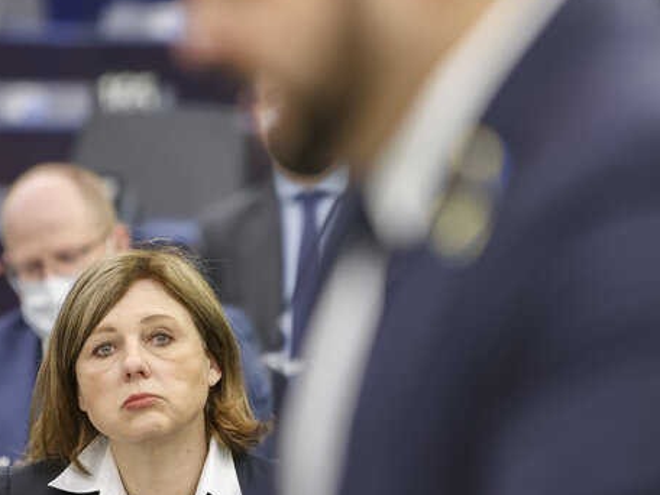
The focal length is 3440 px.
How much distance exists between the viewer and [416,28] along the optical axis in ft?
5.38

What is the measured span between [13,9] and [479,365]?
42.3ft

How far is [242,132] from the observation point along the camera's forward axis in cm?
1082

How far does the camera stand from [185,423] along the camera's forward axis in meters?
4.76

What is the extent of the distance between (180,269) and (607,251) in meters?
3.39

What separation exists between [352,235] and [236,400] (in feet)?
10.00

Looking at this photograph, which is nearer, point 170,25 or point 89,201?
point 89,201

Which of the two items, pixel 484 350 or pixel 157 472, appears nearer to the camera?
pixel 484 350

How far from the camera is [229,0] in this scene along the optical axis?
169cm

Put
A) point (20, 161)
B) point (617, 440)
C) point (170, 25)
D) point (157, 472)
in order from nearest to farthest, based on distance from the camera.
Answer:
1. point (617, 440)
2. point (157, 472)
3. point (20, 161)
4. point (170, 25)

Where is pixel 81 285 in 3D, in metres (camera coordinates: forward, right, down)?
(4.81, -0.35, 0.05)

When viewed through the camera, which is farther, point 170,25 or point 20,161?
point 170,25

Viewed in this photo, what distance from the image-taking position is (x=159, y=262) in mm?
4840

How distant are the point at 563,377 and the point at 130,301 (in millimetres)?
3345

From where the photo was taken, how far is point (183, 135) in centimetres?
1081

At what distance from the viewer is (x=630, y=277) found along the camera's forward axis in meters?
1.44

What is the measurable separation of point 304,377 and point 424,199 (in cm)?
15

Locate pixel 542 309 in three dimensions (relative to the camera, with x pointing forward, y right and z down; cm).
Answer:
(150, 9, 3)

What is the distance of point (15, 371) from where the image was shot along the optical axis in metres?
6.48

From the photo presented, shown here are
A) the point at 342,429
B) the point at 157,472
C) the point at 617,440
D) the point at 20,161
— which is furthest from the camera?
the point at 20,161

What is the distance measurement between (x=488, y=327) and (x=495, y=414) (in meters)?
0.04

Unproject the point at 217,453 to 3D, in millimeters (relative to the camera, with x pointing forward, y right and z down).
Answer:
(4785, -156, 287)

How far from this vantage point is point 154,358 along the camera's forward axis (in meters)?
4.73
